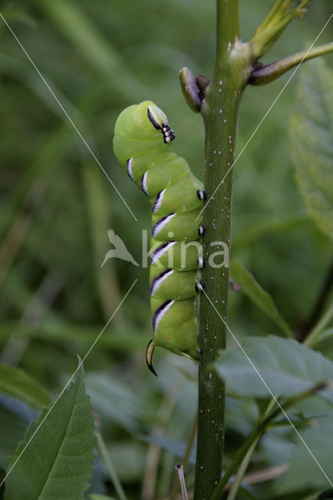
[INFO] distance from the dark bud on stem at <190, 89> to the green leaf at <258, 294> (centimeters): 7
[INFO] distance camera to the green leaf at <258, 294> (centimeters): 25
